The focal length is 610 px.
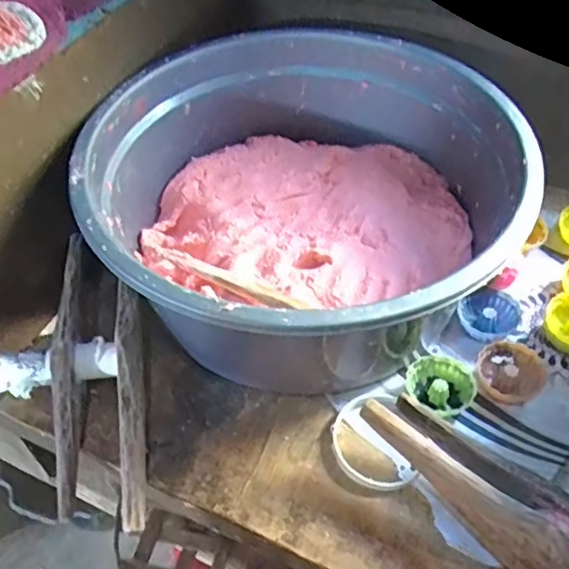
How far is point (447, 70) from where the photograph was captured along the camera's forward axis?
62.9cm

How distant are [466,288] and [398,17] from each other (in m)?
0.452

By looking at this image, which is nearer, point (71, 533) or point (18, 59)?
point (18, 59)

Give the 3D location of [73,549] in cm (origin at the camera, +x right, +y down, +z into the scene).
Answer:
(-41.8, 52.7, 120.9)

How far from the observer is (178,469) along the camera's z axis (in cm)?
53.4

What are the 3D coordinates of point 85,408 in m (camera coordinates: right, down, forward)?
(-0.183, 0.114, 0.559)

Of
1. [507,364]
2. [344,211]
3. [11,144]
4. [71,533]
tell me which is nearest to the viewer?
[11,144]

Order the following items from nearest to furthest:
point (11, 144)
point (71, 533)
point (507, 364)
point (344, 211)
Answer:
point (11, 144), point (507, 364), point (344, 211), point (71, 533)

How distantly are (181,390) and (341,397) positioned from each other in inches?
6.09

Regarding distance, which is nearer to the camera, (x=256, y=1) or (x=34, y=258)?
(x=34, y=258)

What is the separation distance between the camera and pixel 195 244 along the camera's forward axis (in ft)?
2.119

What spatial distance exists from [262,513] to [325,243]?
0.268m

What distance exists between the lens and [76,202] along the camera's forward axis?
0.506m

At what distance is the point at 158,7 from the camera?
627 millimetres

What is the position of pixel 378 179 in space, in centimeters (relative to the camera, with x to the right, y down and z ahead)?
(10.4, -11.5, 67.2)

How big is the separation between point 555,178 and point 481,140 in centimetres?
37.2

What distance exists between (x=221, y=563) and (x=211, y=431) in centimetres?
26.9

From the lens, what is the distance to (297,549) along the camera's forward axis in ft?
1.605

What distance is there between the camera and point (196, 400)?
1.910ft

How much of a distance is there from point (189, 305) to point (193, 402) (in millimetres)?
178

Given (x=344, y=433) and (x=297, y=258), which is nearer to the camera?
(x=344, y=433)

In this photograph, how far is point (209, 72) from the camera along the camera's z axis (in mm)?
663

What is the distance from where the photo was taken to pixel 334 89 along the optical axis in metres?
0.719
